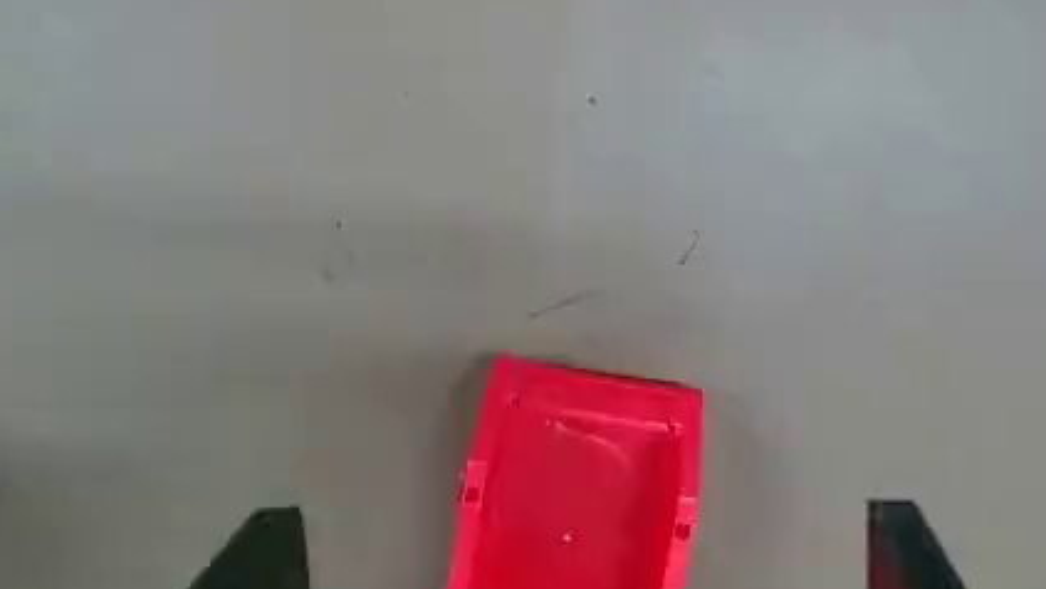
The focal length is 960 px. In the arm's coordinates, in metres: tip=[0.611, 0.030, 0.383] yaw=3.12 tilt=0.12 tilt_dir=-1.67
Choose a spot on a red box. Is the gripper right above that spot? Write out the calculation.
Red box: pixel (565, 558)
Going straight down, the gripper lands at: (630, 275)
Offset right in the image ~ -0.038 m
Offset up in the image ~ -0.157 m
Image right, in the arm's axes = (cos(yaw), sin(yaw)) = (cos(3.12), sin(3.12)) = (-1.000, 0.022)
Image up, in the arm's axes = (-sin(yaw), cos(yaw)) = (-0.022, -1.000)
Move = offset right * image right + offset up * image up = -0.038 * (-1.000, 0.022) + (-0.157) * (-0.022, -1.000) = (0.041, 0.156) m
Goal = tip + move = (0.611, 0.030) + (0.041, 0.156) = (0.652, 0.186) m
Distance to move = sqrt(0.041**2 + 0.156**2) = 0.161 m
Lined up (within 0.02 m)? 0.161 >= 0.02, so no
